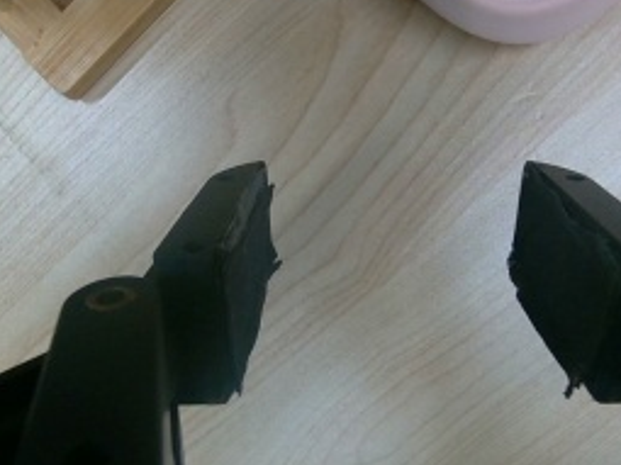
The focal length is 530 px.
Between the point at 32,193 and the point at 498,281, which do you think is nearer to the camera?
the point at 498,281

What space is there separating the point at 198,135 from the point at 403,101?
7.4 cm

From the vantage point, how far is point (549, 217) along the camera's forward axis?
0.094 metres

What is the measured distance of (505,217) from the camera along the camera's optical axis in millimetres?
179

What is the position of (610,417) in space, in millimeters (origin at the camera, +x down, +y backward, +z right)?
(66, -180, 107)

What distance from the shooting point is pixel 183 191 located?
0.196m

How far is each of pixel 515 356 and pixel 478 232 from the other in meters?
0.047

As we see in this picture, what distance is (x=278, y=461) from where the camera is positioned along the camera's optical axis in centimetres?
20.2

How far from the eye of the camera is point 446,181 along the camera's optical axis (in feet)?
0.592

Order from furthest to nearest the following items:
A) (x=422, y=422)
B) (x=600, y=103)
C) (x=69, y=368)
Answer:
(x=422, y=422)
(x=600, y=103)
(x=69, y=368)

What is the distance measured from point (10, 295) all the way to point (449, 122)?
175mm

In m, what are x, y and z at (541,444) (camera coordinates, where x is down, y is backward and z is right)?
(0.077, -0.185, 0.084)

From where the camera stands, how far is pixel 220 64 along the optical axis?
7.40 inches

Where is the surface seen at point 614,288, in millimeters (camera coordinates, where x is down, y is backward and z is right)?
(8, -74, 45)

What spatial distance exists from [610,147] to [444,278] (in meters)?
0.072

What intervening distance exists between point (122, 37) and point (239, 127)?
1.93 inches

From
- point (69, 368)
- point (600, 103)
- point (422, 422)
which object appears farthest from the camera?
point (422, 422)

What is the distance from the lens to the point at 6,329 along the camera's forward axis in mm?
213

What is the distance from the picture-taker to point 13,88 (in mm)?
201

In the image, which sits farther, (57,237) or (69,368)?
(57,237)

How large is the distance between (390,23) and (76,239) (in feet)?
0.454

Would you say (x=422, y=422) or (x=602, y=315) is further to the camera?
(x=422, y=422)

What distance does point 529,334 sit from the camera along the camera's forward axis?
0.182 m
